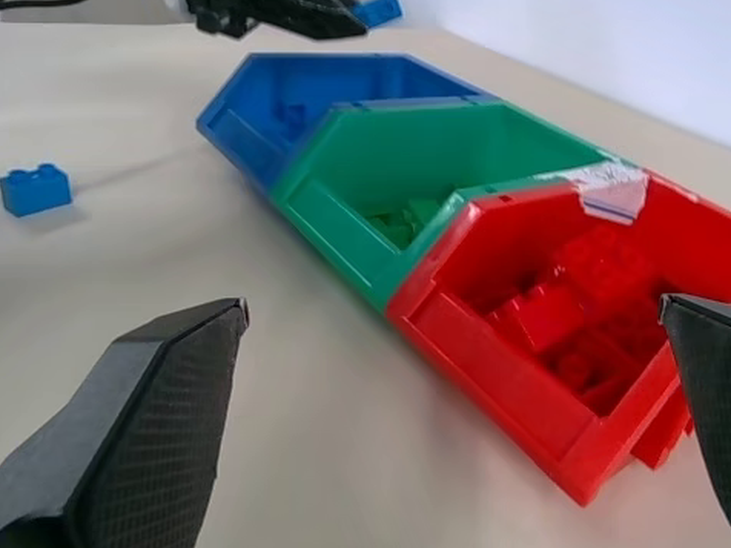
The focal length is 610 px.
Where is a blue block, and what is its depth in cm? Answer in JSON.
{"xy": [39, 191], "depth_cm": 34.0}
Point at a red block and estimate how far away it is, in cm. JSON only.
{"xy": [584, 392], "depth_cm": 24.5}
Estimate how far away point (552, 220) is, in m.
0.30
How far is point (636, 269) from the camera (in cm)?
26.2
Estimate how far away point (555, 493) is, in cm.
23.6
